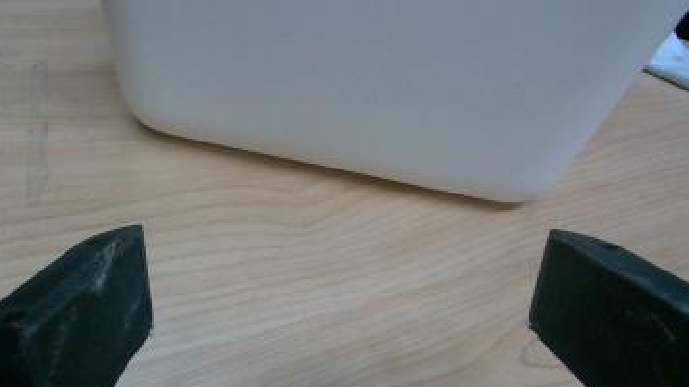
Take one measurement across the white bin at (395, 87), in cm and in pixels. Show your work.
True size: about 23.2 cm
Edges: (126, 101), (616, 101)
Size in the image = 616 - 126 = 490 px
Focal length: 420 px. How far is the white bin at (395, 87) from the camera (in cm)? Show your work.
Depth = focal length * true size / size in the image = 420 * 23.2 / 490 = 19.9 cm
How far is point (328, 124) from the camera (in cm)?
20.3
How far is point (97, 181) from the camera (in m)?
0.21
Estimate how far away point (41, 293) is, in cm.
6.6
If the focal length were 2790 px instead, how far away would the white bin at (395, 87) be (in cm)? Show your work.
Depth = focal length * true size / size in the image = 2790 * 23.2 / 490 = 132.1 cm
